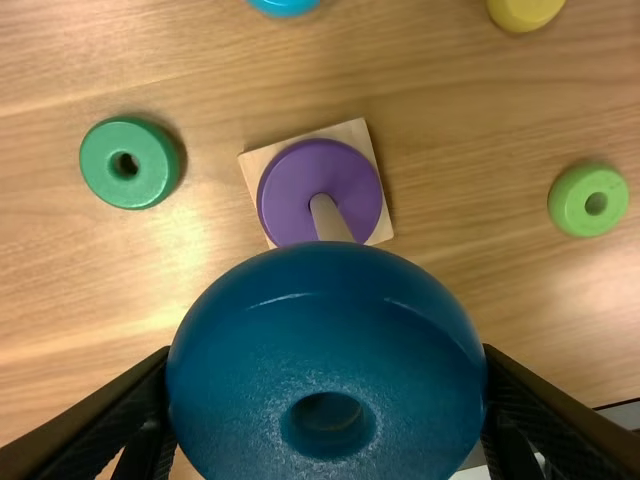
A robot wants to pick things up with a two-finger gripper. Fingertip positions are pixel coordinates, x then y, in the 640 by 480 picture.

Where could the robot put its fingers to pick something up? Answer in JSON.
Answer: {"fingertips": [[107, 100], [160, 219]]}

